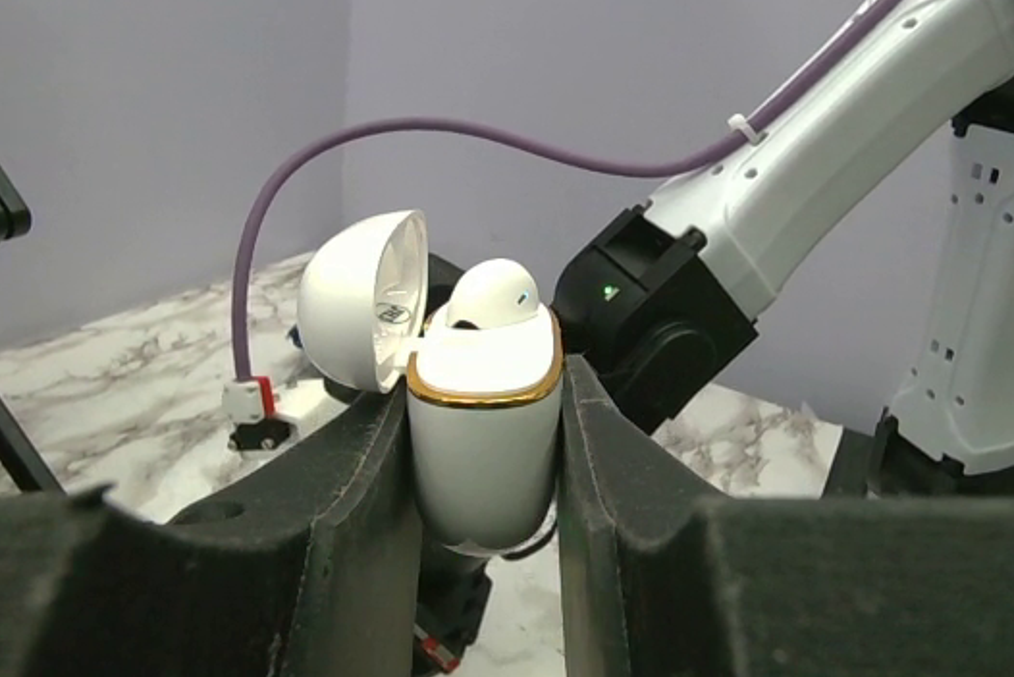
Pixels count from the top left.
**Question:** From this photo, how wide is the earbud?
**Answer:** The true width of the earbud is 1.4 cm.

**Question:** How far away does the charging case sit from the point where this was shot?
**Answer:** The distance from the camera to the charging case is 10.1 cm.

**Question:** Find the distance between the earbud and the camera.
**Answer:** The range from the camera to the earbud is 12.5 cm.

